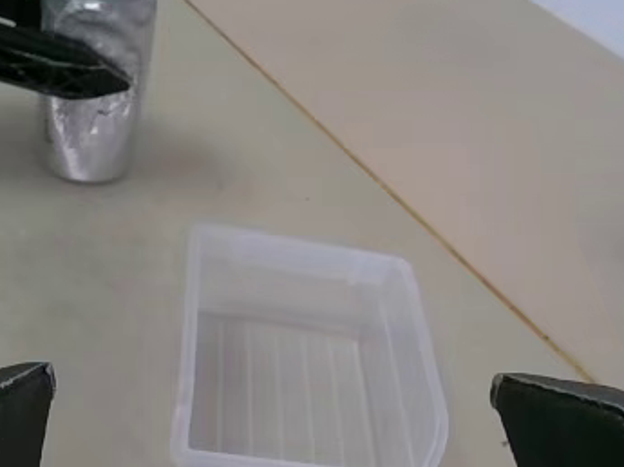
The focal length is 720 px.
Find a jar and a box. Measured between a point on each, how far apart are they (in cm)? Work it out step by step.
Jar: pixel (93, 134), depth ≈ 33.8 cm
Box: pixel (308, 362), depth ≈ 31.0 cm
Gap in the image plane ≈ 14.5 cm
Depth gap = 33.8 − 31.0 = 2.8 cm
Total distance = √(gap in the image plane² + depth gap²) = √(14.5² + 2.8²) = 14.8 cm
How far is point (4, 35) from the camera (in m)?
0.29
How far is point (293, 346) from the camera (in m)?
0.32
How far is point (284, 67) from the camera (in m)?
0.48
